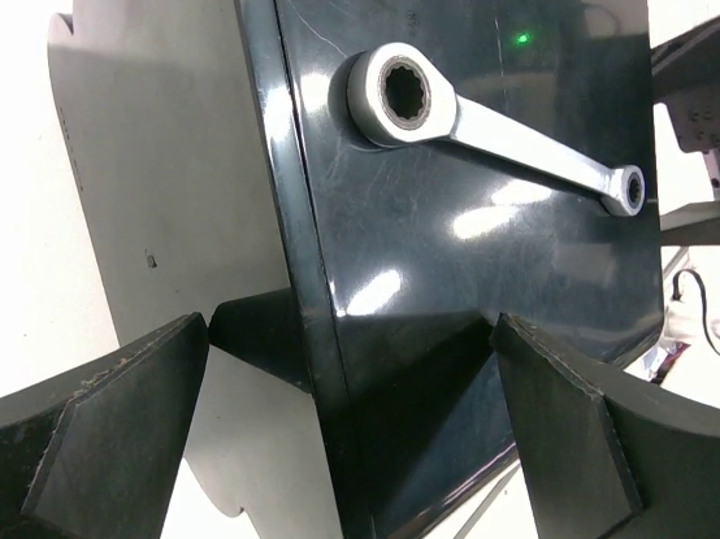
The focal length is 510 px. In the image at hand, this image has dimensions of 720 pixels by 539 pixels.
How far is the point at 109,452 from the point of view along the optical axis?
3.70 inches

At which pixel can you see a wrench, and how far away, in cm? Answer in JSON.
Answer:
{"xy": [497, 134], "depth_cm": 13.4}

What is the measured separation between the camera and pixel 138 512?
10.6cm

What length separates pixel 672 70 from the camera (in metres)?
0.22

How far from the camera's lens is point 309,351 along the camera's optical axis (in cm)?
11.0

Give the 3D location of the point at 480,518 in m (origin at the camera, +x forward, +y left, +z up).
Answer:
(0.438, -0.104, -0.216)

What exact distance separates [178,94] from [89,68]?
3.04 inches

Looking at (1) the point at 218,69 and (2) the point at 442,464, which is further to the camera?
(2) the point at 442,464

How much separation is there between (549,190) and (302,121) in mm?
92

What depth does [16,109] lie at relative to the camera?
0.22 metres

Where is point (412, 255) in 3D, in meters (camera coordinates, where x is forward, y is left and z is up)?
(0.125, -0.013, 0.004)

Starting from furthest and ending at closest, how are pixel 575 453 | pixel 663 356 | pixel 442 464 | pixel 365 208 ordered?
1. pixel 663 356
2. pixel 442 464
3. pixel 365 208
4. pixel 575 453

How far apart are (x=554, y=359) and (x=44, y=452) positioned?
0.09 m

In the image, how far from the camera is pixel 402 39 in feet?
0.39

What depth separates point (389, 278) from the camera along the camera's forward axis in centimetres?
12.1

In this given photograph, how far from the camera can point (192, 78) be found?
117 mm

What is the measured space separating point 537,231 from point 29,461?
0.454 feet

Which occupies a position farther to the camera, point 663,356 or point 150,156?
point 663,356
